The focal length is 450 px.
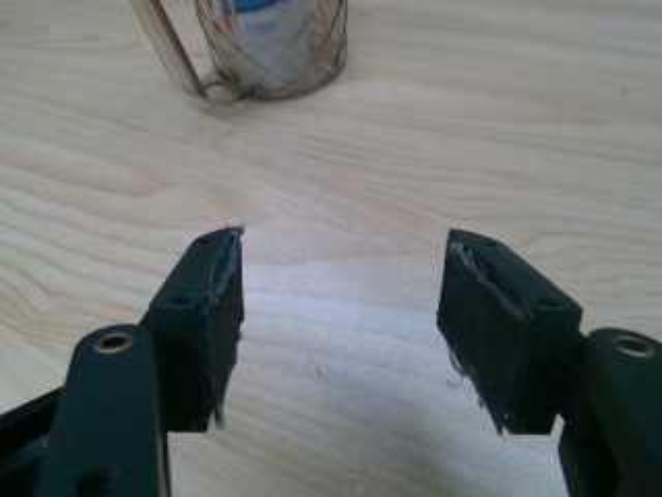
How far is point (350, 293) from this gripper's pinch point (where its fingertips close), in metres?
0.046

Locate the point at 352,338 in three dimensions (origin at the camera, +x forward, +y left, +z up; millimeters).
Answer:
(148, -7, -29)

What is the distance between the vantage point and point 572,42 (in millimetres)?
234

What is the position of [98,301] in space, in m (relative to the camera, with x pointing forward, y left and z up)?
(0.163, 0.087, -0.020)

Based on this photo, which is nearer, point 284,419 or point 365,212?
point 284,419

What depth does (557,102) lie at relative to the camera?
208 millimetres

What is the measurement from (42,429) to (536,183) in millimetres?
178

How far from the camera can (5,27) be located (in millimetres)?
305

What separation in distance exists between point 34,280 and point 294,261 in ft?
0.344

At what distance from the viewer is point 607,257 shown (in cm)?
15.8

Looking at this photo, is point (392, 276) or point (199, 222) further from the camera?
point (199, 222)

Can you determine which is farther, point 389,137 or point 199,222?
point 389,137

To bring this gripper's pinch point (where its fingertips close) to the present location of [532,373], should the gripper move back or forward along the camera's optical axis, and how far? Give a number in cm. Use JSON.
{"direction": "back", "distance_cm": 3.7}

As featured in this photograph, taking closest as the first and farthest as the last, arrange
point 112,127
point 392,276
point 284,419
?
1. point 284,419
2. point 392,276
3. point 112,127

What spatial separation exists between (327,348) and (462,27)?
200mm

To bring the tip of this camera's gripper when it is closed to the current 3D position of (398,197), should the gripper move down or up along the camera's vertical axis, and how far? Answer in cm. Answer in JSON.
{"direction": "up", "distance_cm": 2.7}

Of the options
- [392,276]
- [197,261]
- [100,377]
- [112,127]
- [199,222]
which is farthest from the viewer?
[112,127]

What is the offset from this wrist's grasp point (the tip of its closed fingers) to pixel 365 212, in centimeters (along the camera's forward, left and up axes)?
(6.6, -1.1, 2.1)

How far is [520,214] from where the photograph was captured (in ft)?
0.565

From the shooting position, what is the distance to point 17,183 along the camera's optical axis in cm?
20.7

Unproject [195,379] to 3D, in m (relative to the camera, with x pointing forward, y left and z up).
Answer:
(0.074, 0.023, -0.022)

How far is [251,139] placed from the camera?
0.210 metres

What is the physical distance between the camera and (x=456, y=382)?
0.137 meters

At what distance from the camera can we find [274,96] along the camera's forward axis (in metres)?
0.222

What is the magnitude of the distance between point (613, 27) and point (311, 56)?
0.520ft

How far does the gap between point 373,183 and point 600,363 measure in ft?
0.427
